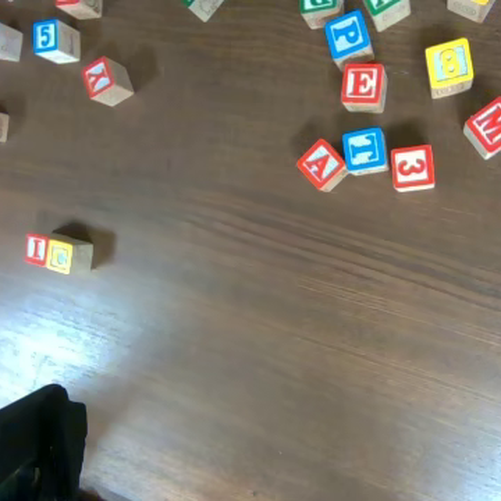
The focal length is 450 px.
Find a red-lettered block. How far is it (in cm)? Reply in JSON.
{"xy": [411, 159], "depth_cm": 34.3}
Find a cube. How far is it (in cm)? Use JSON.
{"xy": [494, 127], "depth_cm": 32.4}
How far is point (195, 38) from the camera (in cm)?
42.6
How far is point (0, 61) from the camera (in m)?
0.499
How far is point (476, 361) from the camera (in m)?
0.364
